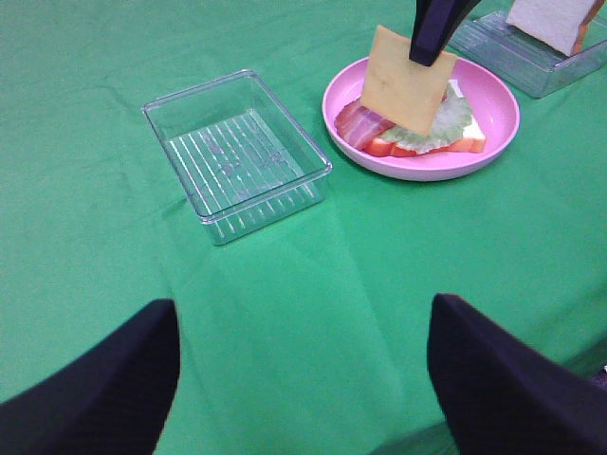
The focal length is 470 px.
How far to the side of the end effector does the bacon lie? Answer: Looks like 67 millimetres to the right.
